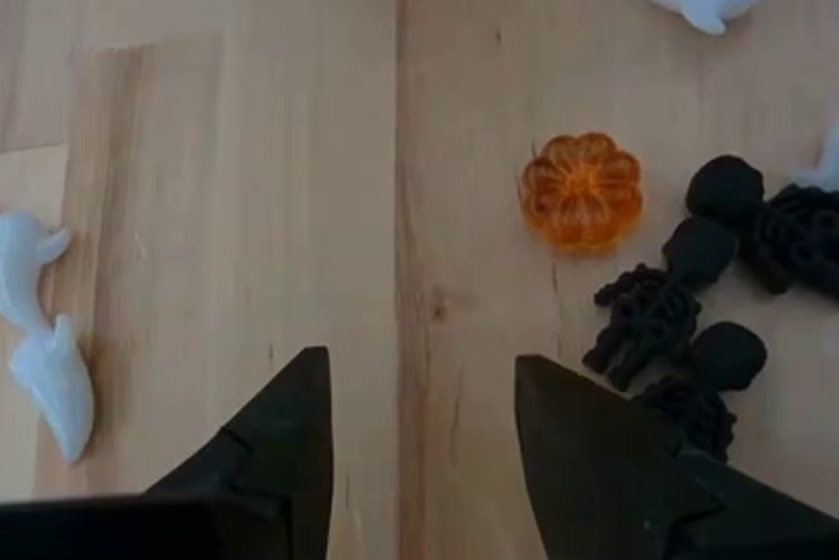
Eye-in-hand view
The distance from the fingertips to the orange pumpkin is 2 inches.
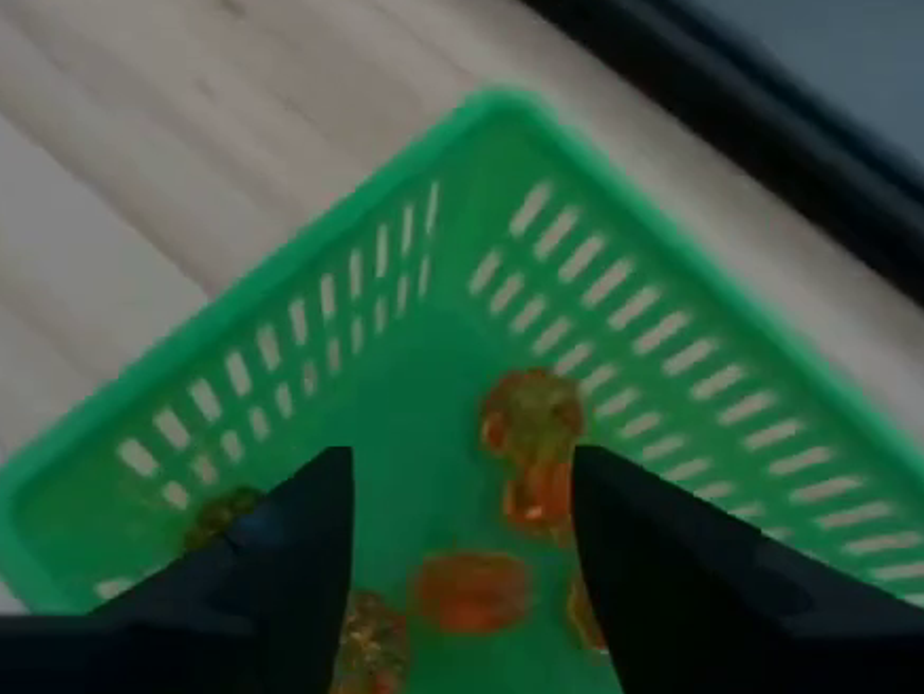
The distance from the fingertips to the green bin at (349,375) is 2 inches.
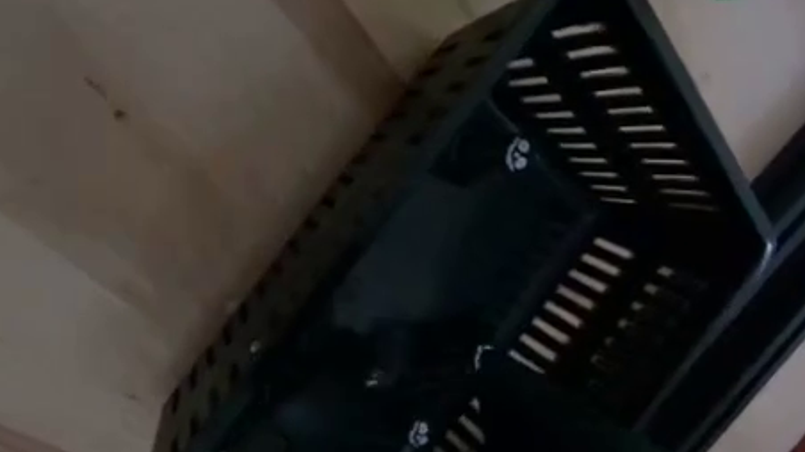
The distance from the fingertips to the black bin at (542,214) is 3 inches.
